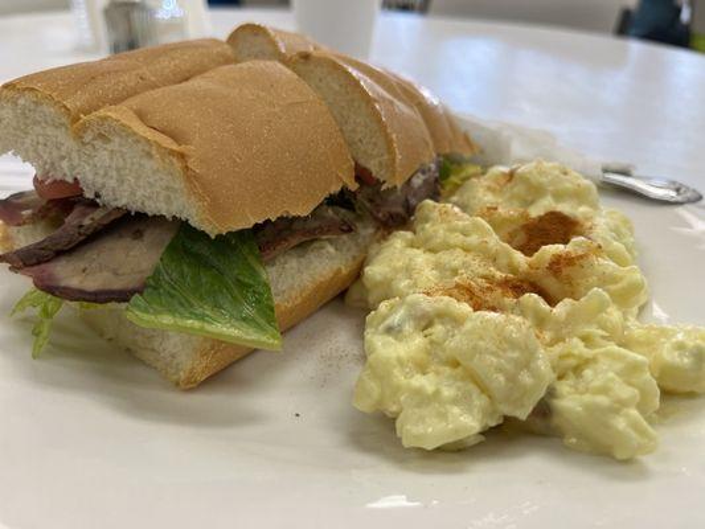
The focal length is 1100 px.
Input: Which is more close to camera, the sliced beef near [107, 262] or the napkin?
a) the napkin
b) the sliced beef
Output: b
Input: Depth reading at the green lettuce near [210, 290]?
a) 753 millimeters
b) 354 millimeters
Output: b
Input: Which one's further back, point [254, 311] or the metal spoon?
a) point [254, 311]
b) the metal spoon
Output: b
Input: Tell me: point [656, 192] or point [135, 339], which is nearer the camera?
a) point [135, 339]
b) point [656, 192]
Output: a
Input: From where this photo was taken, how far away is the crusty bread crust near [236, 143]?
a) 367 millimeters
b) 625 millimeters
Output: a
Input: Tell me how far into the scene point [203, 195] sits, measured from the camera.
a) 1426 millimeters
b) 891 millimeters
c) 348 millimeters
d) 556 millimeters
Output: c
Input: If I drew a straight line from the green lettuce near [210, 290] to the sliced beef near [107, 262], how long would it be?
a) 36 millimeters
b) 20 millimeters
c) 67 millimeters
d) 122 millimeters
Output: a
